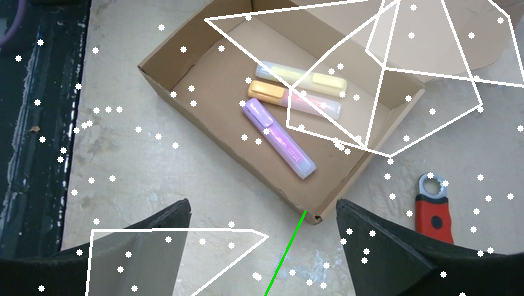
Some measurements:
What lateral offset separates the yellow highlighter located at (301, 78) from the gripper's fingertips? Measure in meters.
0.046 right

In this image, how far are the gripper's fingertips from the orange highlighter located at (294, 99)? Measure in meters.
0.208

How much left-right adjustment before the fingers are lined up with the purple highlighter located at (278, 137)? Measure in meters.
0.015 right

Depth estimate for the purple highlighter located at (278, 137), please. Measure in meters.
0.315

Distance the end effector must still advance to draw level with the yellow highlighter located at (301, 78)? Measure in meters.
0.218

